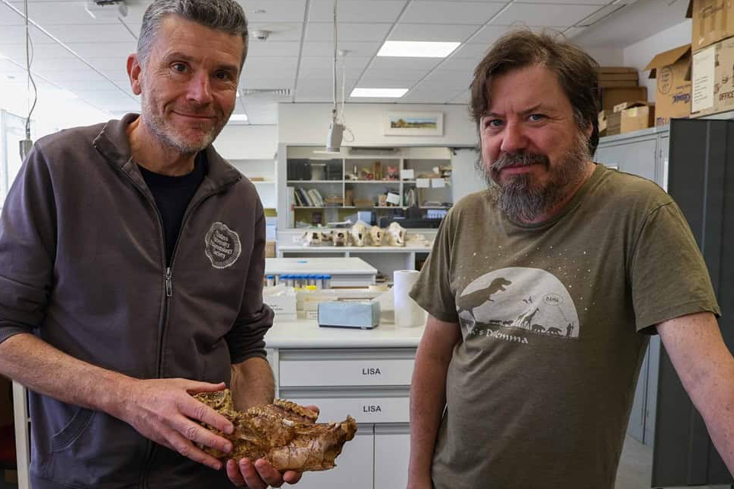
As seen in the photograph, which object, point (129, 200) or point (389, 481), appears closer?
point (129, 200)

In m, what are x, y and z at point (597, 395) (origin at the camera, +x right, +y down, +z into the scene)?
(0.41, 0.27, 1.09)

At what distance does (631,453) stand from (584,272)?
318 centimetres

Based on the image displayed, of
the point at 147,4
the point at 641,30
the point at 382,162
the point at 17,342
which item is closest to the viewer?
the point at 17,342

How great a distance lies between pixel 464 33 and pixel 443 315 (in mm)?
4779

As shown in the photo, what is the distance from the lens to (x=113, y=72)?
6984mm

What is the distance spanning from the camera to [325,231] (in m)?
6.63

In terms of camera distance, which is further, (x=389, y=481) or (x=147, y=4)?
(x=147, y=4)

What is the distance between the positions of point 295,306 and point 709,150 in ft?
7.06

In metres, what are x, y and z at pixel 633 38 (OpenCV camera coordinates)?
(2.61, -2.02, 5.92)

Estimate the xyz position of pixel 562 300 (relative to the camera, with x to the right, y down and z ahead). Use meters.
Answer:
(0.35, 0.10, 1.09)

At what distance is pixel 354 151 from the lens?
31.3 feet

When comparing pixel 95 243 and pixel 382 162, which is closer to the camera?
pixel 95 243

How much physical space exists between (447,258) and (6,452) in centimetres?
309

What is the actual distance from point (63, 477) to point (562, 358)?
3.12 feet

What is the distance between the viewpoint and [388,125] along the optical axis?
30.6ft

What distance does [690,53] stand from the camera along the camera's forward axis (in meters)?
3.90

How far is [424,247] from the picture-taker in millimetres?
6189

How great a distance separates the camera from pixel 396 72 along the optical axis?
23.3 feet

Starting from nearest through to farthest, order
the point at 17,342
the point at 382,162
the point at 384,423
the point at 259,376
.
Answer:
the point at 17,342 < the point at 259,376 < the point at 384,423 < the point at 382,162

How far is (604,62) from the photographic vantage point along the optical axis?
6.28 metres

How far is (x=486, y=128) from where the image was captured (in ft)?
3.91

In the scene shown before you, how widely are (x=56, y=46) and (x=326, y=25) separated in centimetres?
274
